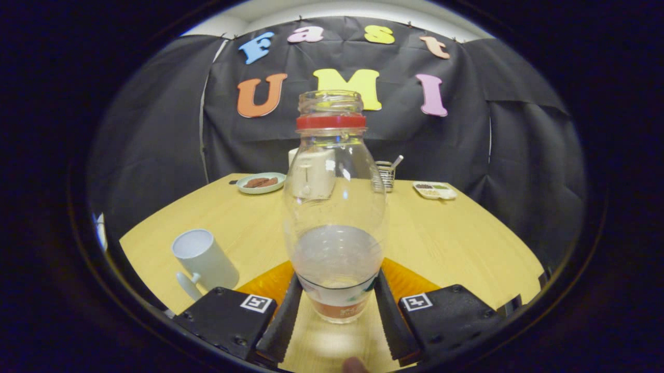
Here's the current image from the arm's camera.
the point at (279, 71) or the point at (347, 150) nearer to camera point at (347, 150)
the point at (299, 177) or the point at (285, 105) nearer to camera point at (299, 177)
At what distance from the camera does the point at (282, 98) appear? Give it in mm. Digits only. 747
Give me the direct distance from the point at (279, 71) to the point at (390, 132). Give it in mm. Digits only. 764
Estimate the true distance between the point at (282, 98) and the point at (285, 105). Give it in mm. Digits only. 59
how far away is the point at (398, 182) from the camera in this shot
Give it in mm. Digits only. 661
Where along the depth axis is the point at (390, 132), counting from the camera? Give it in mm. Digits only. 733
